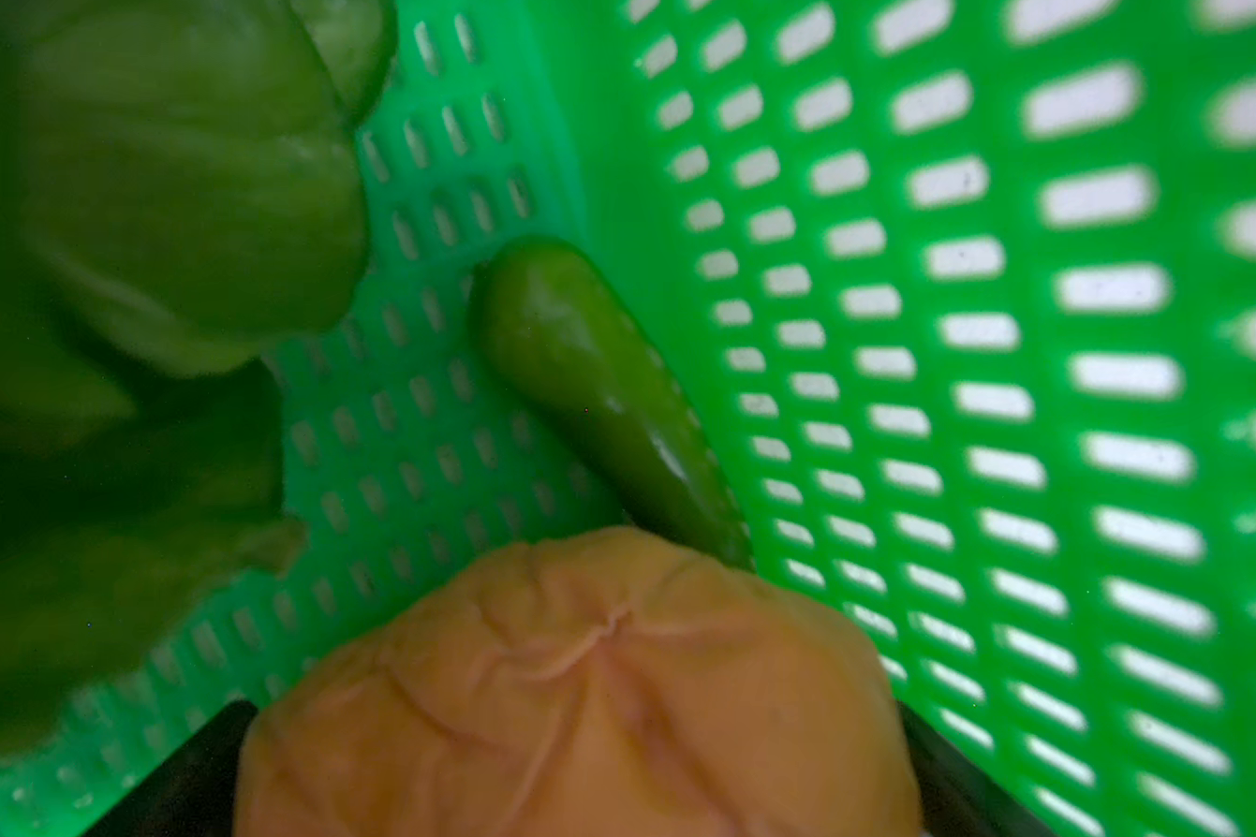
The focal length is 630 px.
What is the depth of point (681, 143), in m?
0.089
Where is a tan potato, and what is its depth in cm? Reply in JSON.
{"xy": [574, 747], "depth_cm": 6.7}
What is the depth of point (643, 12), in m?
0.085
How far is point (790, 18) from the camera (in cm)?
6.7
